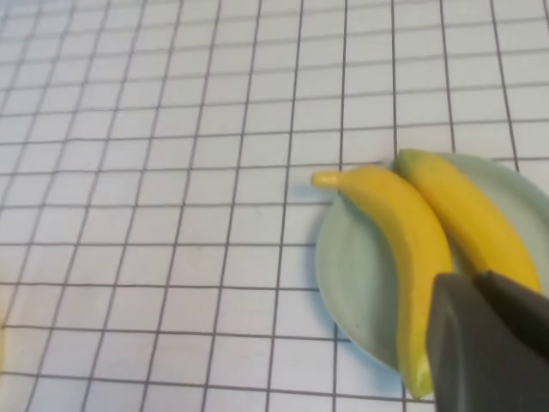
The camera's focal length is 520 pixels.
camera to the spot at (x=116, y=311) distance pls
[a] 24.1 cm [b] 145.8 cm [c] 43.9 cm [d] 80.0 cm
[c]
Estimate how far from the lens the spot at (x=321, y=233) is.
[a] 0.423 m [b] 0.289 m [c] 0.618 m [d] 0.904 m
[a]
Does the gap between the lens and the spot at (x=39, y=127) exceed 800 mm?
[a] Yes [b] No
[b]
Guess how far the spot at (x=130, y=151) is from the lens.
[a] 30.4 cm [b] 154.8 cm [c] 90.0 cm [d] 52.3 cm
[d]
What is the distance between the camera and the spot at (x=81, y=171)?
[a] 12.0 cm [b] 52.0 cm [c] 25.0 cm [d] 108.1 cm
[b]
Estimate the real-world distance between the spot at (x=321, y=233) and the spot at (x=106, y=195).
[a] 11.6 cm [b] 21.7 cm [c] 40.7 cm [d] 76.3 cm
[b]
